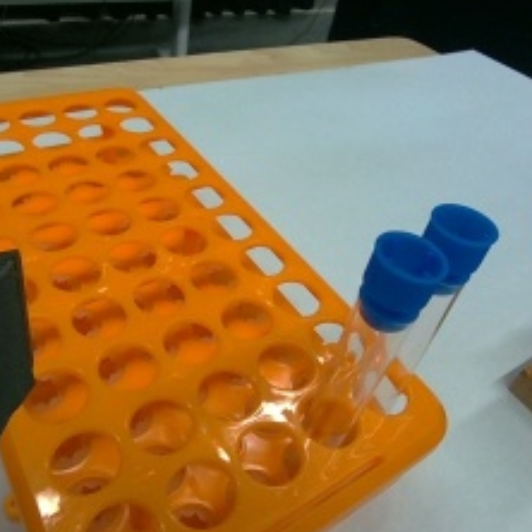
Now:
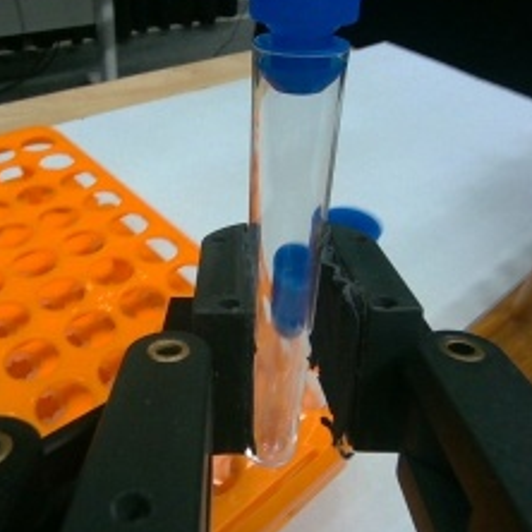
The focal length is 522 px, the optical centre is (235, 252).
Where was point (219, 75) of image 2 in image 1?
[298, 63]
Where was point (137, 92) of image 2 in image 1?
[215, 69]
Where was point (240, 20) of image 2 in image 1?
[317, 13]
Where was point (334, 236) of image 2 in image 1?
moved
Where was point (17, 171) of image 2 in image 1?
[98, 130]
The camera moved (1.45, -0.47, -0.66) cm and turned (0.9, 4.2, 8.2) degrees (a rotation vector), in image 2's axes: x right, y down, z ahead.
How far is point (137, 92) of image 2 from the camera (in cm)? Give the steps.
In image 1: (215, 69)
Lens distortion: small
With the camera's turn undone = (215, 69) rotated by (-0.9, -4.2, -8.2) degrees = (151, 84)
Parallax in x = 151 - 137 = 14 px
Pixels from centre = 151 - 235 = -84 px
Depth = (focal length × move right - pixels from centre × move ahead) / parallax = (522 × 1.45 - (-84) × (-0.66)) / 14 = (756.9 - 55.44) / 14 = 701.46 / 14 = 50.1 cm
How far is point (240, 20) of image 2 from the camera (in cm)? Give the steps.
In image 1: (317, 13)
Lens distortion: small
With the camera's turn undone = (317, 13) rotated by (-0.9, -4.2, -8.2) degrees = (244, 18)
Parallax in x = 244 - 240 = 4 px, too small to triangulate
Depth ≈ 270.9 cm
